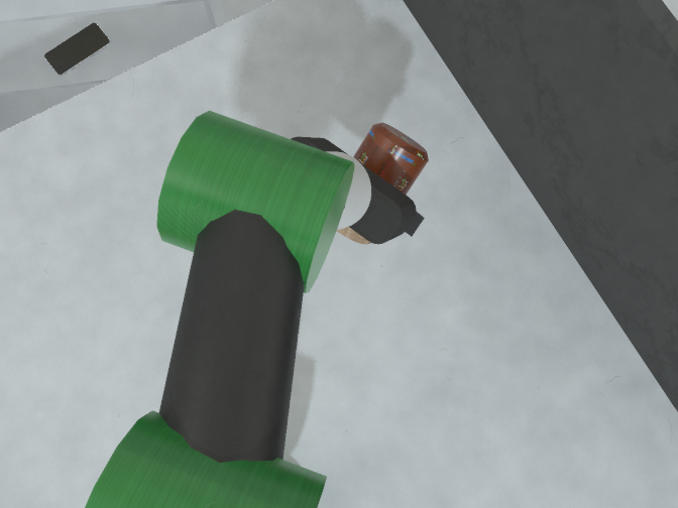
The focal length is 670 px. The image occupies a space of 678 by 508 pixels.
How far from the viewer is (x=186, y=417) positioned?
1.106 feet

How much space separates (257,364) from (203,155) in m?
0.130

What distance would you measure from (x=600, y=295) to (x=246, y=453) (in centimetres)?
70.2

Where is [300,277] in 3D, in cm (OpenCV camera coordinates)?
(-2.3, 1.4, 40.0)

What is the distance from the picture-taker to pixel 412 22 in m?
1.000

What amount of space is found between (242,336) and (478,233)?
62.4 centimetres

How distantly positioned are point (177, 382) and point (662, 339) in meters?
0.669

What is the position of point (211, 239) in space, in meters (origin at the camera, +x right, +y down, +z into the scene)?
(-0.074, -0.009, 0.390)

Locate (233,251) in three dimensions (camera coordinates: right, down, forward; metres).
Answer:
(-0.060, -0.001, 0.380)

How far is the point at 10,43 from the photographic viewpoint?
1682 mm

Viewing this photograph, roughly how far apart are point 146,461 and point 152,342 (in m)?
0.594

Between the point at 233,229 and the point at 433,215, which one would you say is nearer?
the point at 233,229

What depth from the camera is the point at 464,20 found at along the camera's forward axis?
2.826 feet

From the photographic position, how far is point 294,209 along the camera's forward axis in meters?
0.389

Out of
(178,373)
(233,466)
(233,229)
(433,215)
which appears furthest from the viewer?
(433,215)

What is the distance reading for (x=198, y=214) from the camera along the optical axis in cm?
39.7

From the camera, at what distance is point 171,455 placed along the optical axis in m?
0.320

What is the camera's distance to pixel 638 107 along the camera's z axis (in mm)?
630

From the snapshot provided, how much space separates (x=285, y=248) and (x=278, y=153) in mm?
59

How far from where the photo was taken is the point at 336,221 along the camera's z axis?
453mm

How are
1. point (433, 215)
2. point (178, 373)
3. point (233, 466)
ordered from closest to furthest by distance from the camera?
point (233, 466) < point (178, 373) < point (433, 215)

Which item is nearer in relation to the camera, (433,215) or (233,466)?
(233,466)
